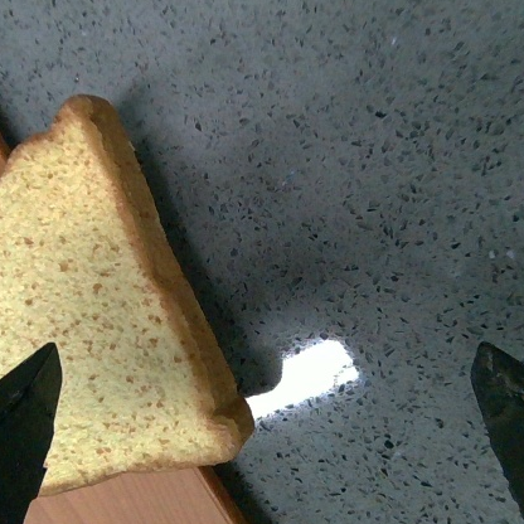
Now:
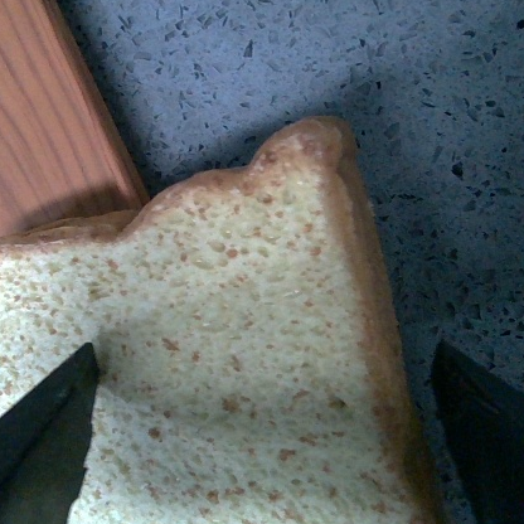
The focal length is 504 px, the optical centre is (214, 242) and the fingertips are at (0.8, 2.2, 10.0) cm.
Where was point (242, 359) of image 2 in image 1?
[65, 236]
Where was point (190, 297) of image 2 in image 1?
[34, 208]
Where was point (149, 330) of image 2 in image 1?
[16, 236]
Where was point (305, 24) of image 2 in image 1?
[105, 59]
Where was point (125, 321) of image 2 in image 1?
[3, 235]
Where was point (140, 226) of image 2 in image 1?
[3, 173]
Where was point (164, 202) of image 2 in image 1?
[12, 156]
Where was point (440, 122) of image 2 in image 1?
[184, 101]
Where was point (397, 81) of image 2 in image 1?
[158, 82]
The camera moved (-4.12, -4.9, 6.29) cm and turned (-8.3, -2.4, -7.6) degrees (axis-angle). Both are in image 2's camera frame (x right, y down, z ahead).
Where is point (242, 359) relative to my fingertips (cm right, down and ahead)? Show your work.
Match in image 1: (65, 236)
Lens distortion: small
With the camera's turn undone = (65, 236) rotated by (8.3, 2.4, 7.6) degrees = (93, 145)
Shift in y = 145 - 359 = -214 px
Pixels from centre = 145 - 242 = -97 px
Depth = (focal length * move down - pixels from centre * move ahead) / shift = (504 * (-4.9) - (-97) * 6.29) / (-214) = (-2469.6 - (-610.13)) / (-214) = -1859.47 / (-214) = 8.7 cm
Right of the camera = (x - centre x) * depth / focal length = (242 - 214) * 8.7 / 504 = 0.5 cm
Down from the camera = (y - centre y) * depth / focal length = (359 - 242) * 8.7 / 504 = 2.0 cm
Offset = (right, down, depth) - fingertips = (0.5, 2.0, 8.7) - (0.8, 2.2, 10.0) = (-0.3, -0.2, -1.3) cm
Would the fingertips close on that exact spot? yes
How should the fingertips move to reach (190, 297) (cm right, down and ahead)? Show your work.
Match in image 1: (34, 208)
Lens distortion: small
With the camera's turn undone = (34, 208) rotated by (8.3, 2.4, 7.6) degrees = (64, 112)
Shift in y = 112 - 297 = -185 px
Pixels from centre = 112 - 242 = -130 px
Depth = (focal length * move down - pixels from centre * move ahead) / shift = (504 * (-4.9) - (-130) * 6.29) / (-185) = (-2469.6 - (-817.7)) / (-185) = -1651.9 / (-185) = 8.9 cm
Right of the camera = (x - centre x) * depth / focal length = (190 - 214) * 8.9 / 504 = -0.4 cm
Down from the camera = (y - centre y) * depth / focal length = (297 - 242) * 8.9 / 504 = 1.0 cm
Offset = (right, down, depth) - fingertips = (-0.4, 1.0, 8.9) - (0.8, 2.2, 10.0) = (-1.2, -1.2, -1.1) cm
Would the fingertips close on that exact spot? maybe
